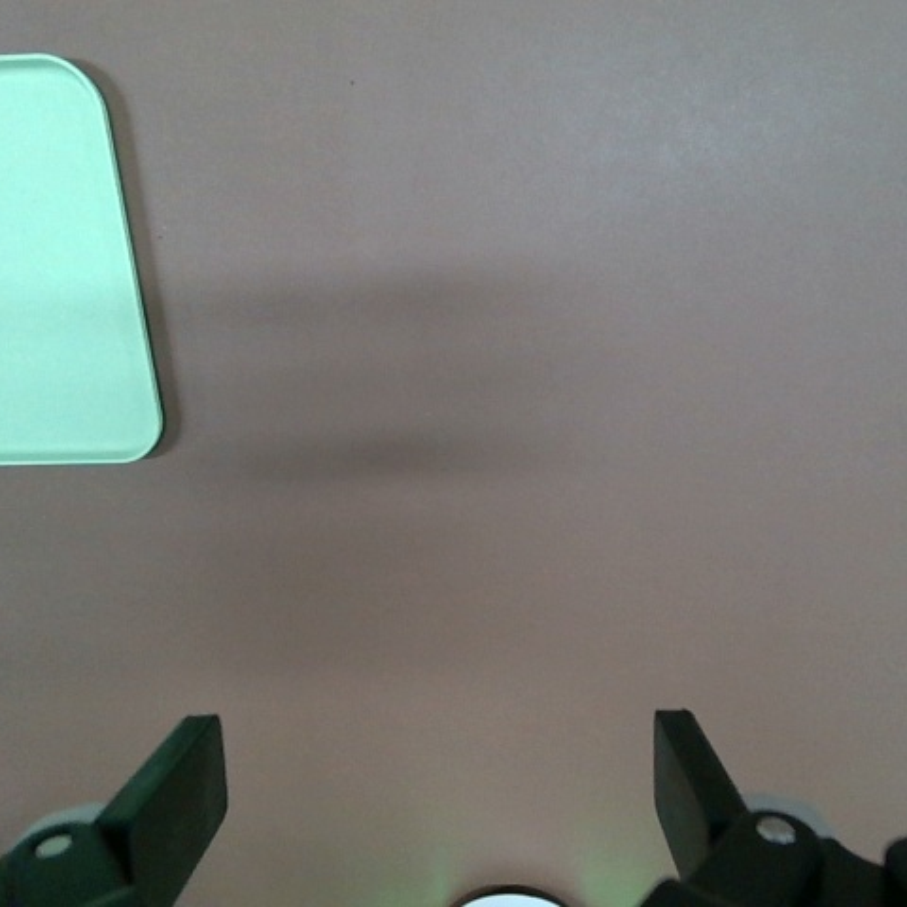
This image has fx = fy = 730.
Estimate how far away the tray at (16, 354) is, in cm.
49.3
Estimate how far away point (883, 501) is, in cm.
51.7
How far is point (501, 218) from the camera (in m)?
0.47
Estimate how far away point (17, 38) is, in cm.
44.9
